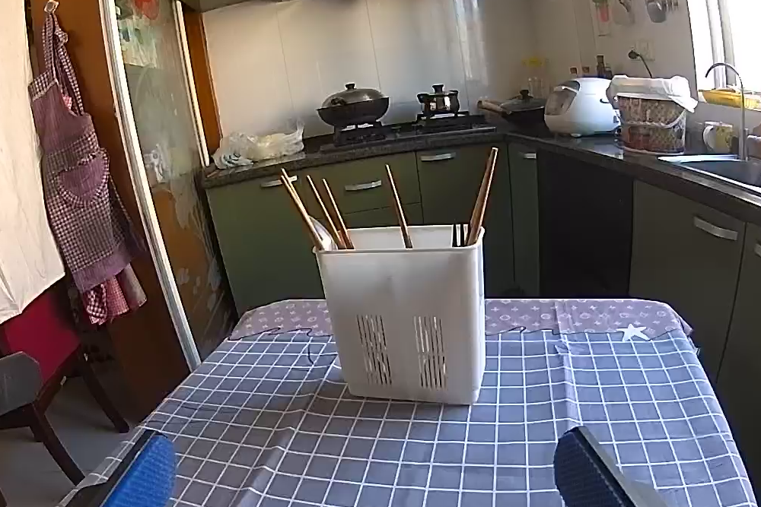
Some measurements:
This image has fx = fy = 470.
(1) The basket seen at (407, 312) wider than 7 inches?
Solution: No
(2) As the camera sees it, how much left or right, up or down, and forward or back does the wooden chopstick seen at (479, 213) need to travel to get to the basket seen at (407, 312)? [inches]
Solution: 2.5 to the left, 3.4 down and 0.3 forward
